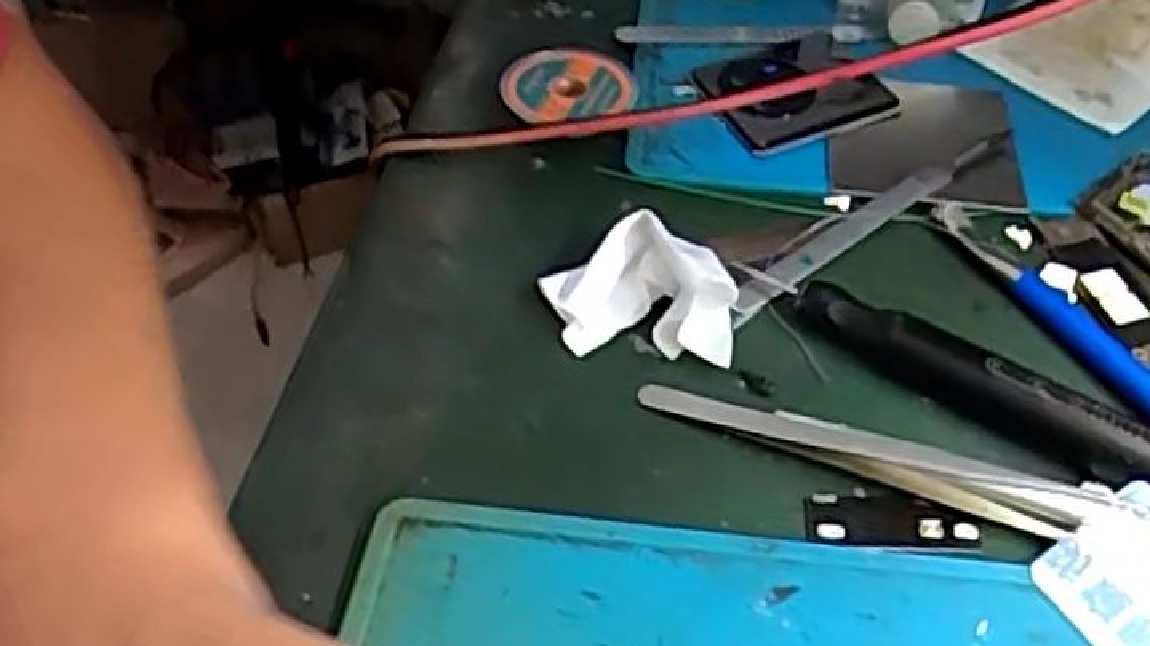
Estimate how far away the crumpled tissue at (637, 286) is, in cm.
32.7
